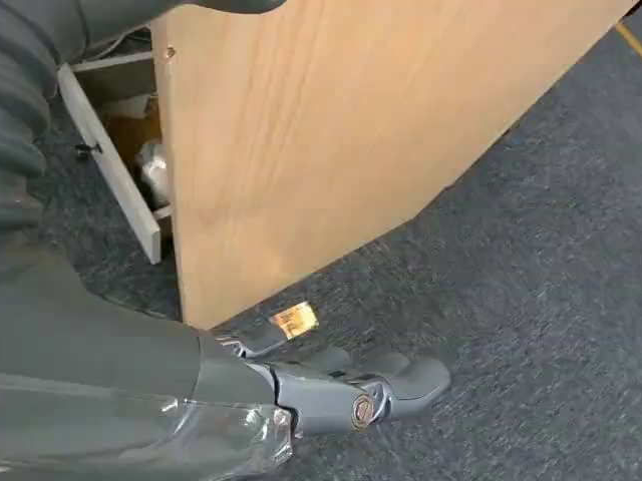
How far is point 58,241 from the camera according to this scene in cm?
79.8

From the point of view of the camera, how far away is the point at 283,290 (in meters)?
0.861

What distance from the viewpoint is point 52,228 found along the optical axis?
80.4cm

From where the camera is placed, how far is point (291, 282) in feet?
2.816

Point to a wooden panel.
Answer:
(341,131)

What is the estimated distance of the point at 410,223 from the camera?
1012 millimetres

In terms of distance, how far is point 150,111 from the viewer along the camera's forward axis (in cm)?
91.5

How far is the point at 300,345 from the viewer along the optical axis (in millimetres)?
841
